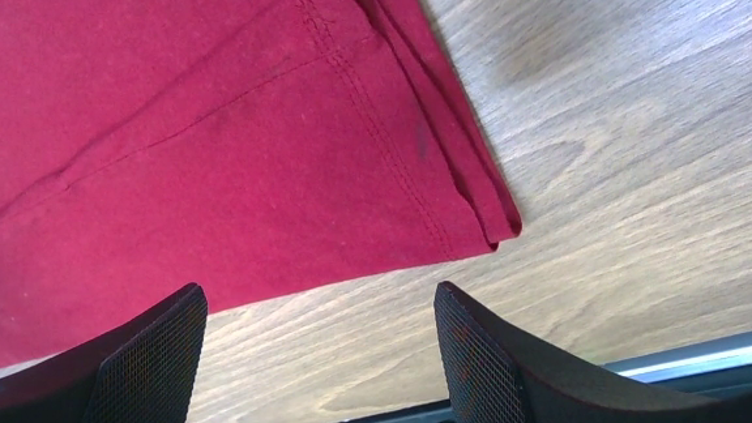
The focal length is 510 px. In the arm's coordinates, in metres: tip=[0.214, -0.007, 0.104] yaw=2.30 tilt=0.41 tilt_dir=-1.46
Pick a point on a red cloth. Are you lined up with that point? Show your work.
Red cloth: pixel (167, 98)
Spot straight below the gripper: (393, 151)
Gap right in the picture ≈ -0.107 m
Gap up in the picture ≈ 0.011 m
Picture right, in the arm's axes = (cos(yaw), sin(yaw)) = (cos(2.30), sin(2.30)) = (-0.666, 0.746)
Picture up, in the arm's axes = (-sin(yaw), cos(yaw)) = (-0.746, -0.666)
Move = gap right × picture right + gap up × picture up = -0.107 × (-0.666, 0.746) + 0.011 × (-0.746, -0.666) = (0.063, -0.087) m
Target = tip + move = (0.214, -0.007) + (0.063, -0.087) = (0.277, -0.094) m
Length of the move = √(0.063² + (-0.087)²) = 0.107 m
Lined up (within 0.02 m)? 0.107 ≥ 0.02, so no
